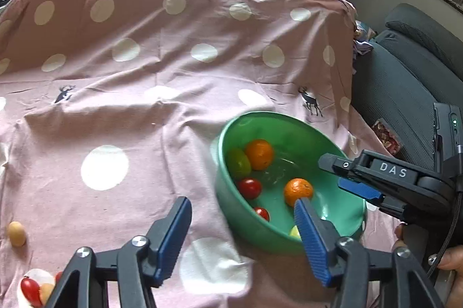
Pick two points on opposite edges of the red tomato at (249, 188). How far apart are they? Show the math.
Real size ≈ 2.8 cm
Endpoints: (249, 178), (249, 199)
Apparent size = 199 - 178 = 21 px
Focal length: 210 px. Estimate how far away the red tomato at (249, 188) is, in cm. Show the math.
Distance from the camera = focal length · real size / apparent size = 210 · 2.8 / 21 = 28.0 cm
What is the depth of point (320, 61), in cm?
56.4
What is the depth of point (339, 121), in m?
0.595
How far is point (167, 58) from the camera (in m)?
0.415
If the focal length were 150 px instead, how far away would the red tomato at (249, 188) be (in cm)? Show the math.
Distance from the camera = focal length · real size / apparent size = 150 · 2.8 / 21 = 20.0 cm
